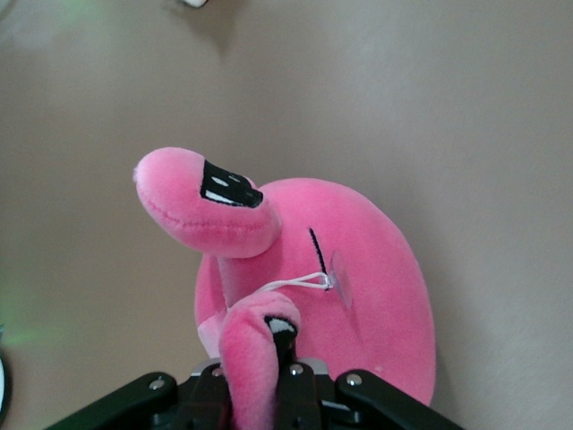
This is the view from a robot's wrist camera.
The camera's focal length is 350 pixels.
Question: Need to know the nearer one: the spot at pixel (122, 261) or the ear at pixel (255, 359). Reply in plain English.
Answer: It's the ear at pixel (255, 359).

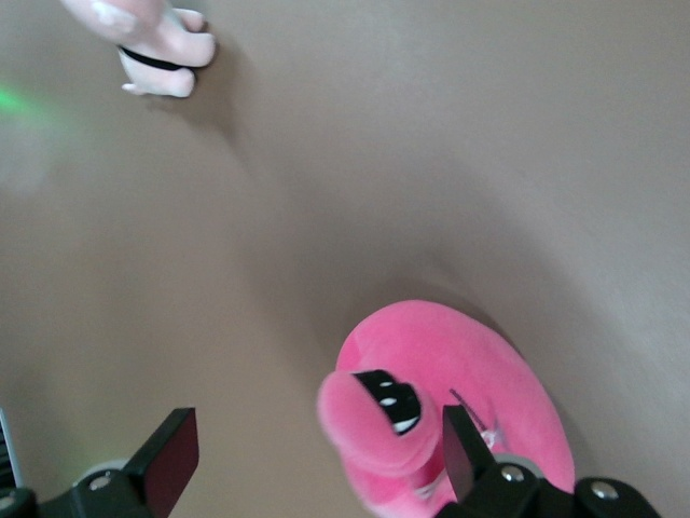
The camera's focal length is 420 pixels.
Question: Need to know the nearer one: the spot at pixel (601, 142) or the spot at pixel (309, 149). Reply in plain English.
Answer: It's the spot at pixel (601, 142).

